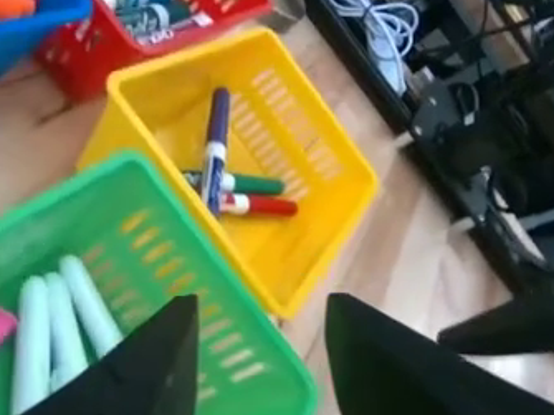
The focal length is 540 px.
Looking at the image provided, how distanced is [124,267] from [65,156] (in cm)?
6.9

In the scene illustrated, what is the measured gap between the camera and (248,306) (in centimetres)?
19.0

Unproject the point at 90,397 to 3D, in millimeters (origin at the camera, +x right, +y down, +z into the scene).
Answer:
(-22, 23, 61)

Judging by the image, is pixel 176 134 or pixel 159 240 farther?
pixel 176 134

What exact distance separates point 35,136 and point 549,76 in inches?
17.97

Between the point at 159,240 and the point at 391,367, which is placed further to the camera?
the point at 159,240

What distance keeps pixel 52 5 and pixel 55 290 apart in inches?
4.39

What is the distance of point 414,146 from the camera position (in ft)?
1.802

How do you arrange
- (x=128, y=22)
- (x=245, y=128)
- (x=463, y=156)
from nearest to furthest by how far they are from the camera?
(x=128, y=22) < (x=245, y=128) < (x=463, y=156)

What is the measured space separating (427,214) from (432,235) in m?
0.024

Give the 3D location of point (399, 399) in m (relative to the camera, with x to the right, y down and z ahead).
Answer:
(0.017, 0.027, 0.075)

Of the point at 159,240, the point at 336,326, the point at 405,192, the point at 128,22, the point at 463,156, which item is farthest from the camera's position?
the point at 463,156

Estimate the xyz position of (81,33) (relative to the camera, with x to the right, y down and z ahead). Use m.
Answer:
(-0.083, -0.074, 0.222)

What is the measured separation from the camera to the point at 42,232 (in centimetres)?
16.5

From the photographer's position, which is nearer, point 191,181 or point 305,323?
point 191,181

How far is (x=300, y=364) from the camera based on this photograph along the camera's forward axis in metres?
0.195

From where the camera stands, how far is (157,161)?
0.193 m

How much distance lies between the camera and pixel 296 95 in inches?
12.52

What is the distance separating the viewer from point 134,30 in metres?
0.285

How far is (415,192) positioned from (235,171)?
0.844 ft

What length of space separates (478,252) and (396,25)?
0.252 meters

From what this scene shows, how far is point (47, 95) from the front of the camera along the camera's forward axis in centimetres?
24.1

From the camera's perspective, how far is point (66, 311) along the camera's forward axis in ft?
0.606
